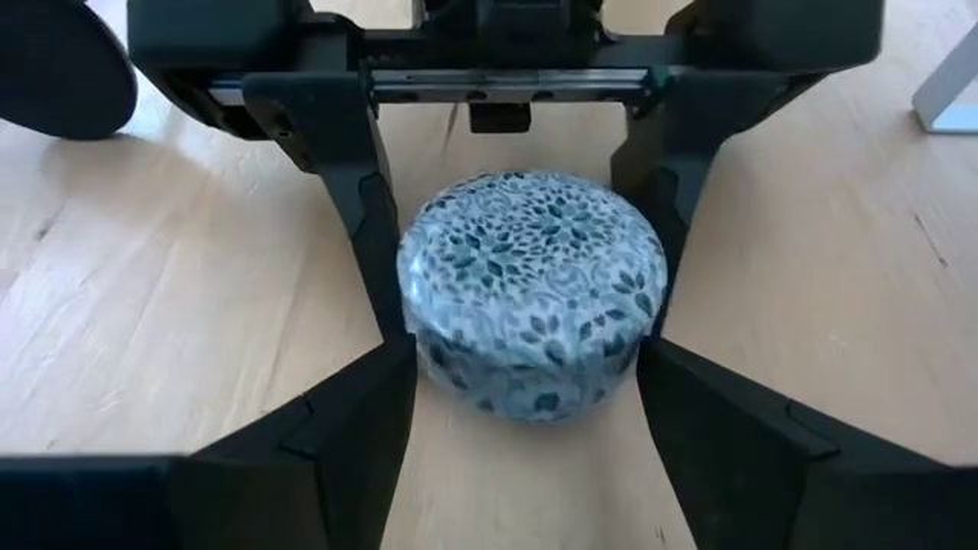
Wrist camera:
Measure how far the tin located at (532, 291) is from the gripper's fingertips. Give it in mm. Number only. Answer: 16
